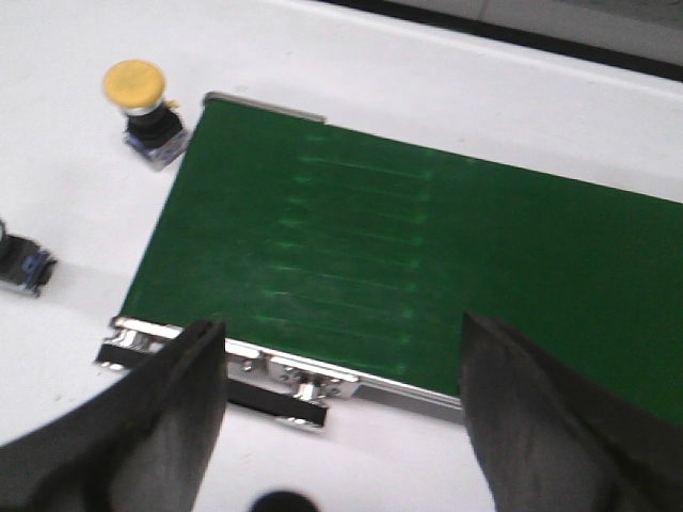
which one is more distant pixel (481,175) or pixel (581,444)
pixel (481,175)

camera to pixel (314,377) distance pls
In cm, please.
about 27.7 cm

What's the z-distance of pixel (508,197) from the camera? In cm, please.
about 31.6 cm

Pixel (320,489) or pixel (507,144), which one's closer?
pixel (320,489)

Compute the depth of pixel (474,147) in camera coordinates. In cm, please.
about 41.3 cm

